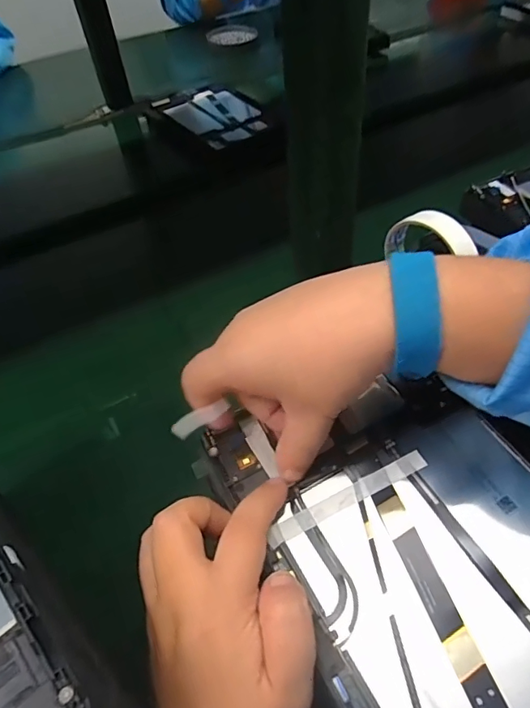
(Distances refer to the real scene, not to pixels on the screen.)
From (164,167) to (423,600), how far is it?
2.966 ft

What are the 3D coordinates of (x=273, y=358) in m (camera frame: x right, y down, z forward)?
(0.004, 0.002, 0.213)

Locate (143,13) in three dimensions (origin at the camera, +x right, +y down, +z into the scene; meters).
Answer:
(-0.322, -0.910, 1.314)

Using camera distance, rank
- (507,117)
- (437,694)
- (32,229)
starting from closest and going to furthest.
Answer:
(437,694) < (507,117) < (32,229)

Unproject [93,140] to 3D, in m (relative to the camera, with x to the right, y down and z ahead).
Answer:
(-0.463, -0.580, 1.343)

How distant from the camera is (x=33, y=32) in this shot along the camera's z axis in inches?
75.11

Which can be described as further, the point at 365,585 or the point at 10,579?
the point at 365,585

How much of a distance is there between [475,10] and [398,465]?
180.4 centimetres

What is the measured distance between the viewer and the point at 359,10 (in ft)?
0.977

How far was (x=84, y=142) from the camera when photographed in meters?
1.328

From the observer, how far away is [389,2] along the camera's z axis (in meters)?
1.452

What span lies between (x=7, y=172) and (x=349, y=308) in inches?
51.88

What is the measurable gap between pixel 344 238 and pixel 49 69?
1.146 meters

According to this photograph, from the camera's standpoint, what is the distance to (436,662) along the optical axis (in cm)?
19.8

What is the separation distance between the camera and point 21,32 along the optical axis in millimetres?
1886

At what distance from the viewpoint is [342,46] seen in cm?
30.7

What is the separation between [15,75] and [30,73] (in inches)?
1.26

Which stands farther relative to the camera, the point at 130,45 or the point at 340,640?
the point at 130,45

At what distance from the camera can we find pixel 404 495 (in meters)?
0.244

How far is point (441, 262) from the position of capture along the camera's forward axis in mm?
204

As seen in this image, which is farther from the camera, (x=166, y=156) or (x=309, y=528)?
(x=166, y=156)

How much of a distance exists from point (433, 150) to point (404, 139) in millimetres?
89

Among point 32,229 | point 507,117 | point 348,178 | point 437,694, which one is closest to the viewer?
point 437,694
